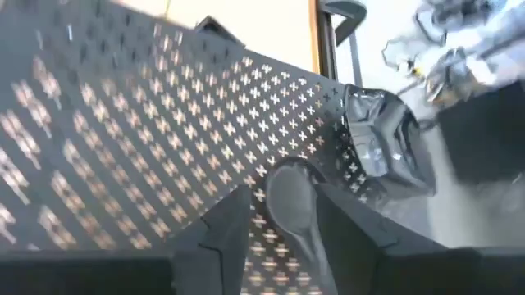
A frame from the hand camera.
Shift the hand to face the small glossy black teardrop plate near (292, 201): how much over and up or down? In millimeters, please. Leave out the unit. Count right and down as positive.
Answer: (10, 36)
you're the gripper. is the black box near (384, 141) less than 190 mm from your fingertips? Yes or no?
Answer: yes
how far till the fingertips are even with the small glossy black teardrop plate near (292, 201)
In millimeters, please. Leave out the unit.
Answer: 54
